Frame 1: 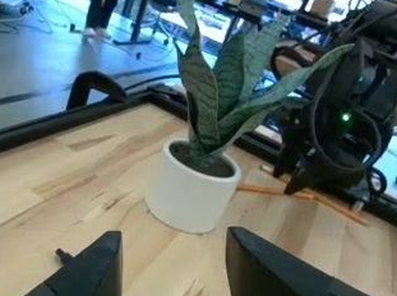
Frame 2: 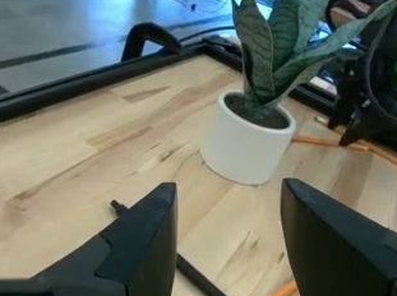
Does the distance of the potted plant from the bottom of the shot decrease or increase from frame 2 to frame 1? Decrease.
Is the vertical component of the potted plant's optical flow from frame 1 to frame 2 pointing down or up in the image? Up.
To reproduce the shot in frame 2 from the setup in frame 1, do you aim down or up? Down.
